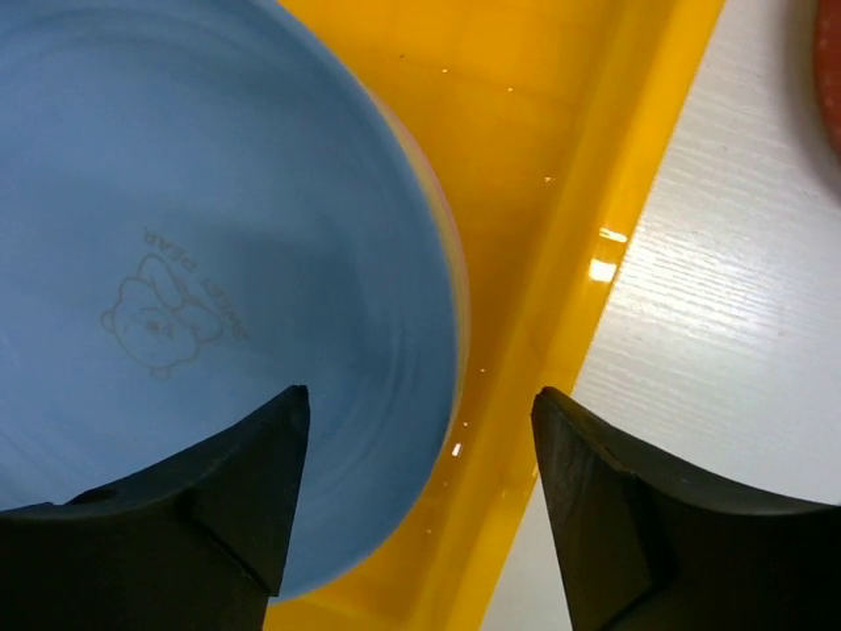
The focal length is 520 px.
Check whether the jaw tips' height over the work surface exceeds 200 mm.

Nope

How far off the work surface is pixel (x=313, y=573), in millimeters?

83 mm

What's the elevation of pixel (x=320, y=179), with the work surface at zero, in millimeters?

73 mm

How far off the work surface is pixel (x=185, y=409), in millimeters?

58 mm

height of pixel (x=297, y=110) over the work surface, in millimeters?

79 mm

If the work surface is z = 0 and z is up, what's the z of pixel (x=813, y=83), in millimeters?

0 mm

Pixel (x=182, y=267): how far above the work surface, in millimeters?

59 mm

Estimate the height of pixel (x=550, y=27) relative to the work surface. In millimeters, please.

0 mm

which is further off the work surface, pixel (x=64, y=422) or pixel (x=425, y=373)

Pixel (x=425, y=373)

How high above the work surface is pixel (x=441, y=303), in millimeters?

87 mm

